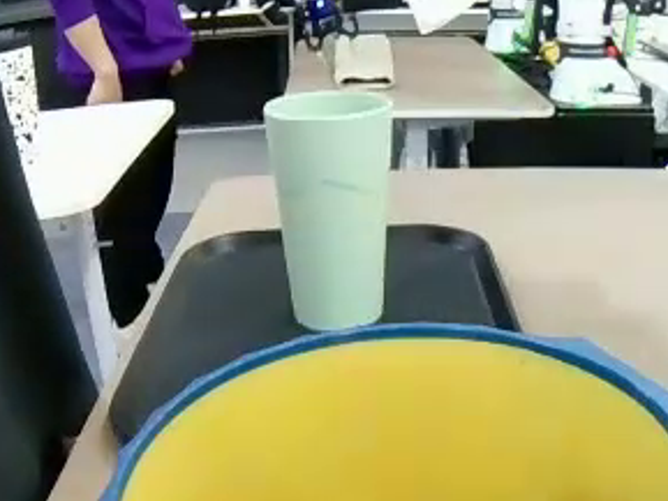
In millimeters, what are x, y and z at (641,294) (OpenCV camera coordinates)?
(243, 32, 633)

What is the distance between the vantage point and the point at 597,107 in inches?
71.14

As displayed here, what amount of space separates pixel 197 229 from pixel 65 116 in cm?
71.8

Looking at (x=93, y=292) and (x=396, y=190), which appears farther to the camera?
(x=93, y=292)

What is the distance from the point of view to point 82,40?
192.5 centimetres

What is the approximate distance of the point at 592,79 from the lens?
1838 mm

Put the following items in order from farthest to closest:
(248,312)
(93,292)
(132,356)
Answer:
1. (93,292)
2. (248,312)
3. (132,356)

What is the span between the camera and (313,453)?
131mm

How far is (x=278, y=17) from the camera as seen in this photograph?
4008 mm

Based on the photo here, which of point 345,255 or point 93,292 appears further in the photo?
point 93,292

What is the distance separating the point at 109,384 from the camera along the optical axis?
534 millimetres

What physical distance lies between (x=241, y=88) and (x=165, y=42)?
7.254ft

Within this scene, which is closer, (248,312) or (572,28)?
(248,312)

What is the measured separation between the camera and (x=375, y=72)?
2.126 metres

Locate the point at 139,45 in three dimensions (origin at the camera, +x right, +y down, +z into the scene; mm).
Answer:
(-506, -539, 2104)

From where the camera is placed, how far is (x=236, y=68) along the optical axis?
14.064ft

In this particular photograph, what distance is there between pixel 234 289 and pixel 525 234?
0.279 m

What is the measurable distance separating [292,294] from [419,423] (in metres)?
0.471

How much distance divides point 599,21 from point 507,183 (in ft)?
3.542

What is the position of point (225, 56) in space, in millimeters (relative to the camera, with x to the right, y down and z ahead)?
(-570, -1012, 4267)

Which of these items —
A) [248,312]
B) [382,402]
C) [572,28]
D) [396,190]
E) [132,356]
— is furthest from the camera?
[572,28]

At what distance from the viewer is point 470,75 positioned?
2098mm

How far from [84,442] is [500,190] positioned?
548mm
